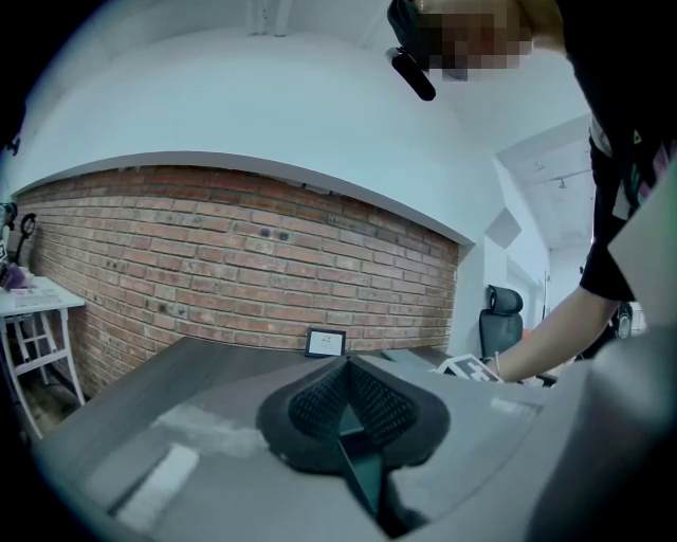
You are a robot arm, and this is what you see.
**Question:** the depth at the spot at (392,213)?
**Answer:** Approximately 75.2 centimeters

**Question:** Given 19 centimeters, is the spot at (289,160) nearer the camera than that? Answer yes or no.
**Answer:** No

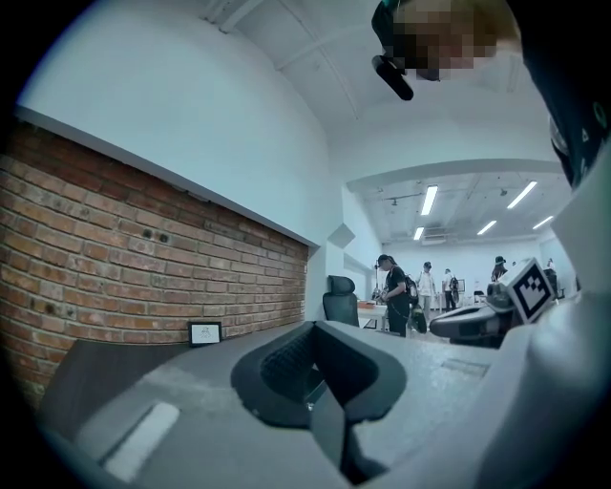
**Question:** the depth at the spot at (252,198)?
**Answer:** Approximately 69.3 centimeters

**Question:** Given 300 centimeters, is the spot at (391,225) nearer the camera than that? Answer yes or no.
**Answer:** No

